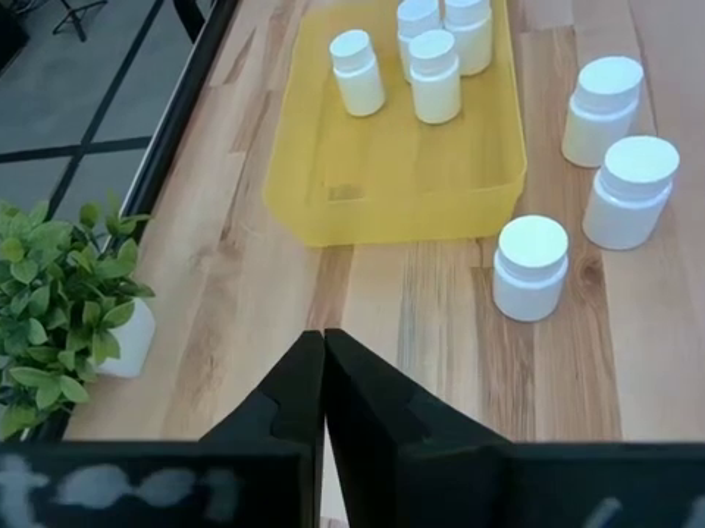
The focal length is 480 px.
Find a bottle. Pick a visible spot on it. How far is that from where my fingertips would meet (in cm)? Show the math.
Where the fingertips would meet: pixel (328, 351), depth ≈ 11.0 cm
Bottle: pixel (605, 100), depth ≈ 30.7 cm
Forward = object depth − fingertip depth = 30.7 − 11.0 = 19.7 cm
Right of the fingertips ≈ 20.0 cm
Down from the fingertips ≈ -12.9 cm
Total distance = √(forward² + right² + down²) = √(19.7² + 20.0² + (-12.9)²) = 30.9 cm
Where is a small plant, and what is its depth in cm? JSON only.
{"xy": [56, 291], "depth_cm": 32.3}
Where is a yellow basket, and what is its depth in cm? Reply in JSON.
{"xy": [384, 178], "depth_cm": 42.0}
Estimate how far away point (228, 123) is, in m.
0.534
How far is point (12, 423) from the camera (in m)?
0.343
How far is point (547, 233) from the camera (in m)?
0.268
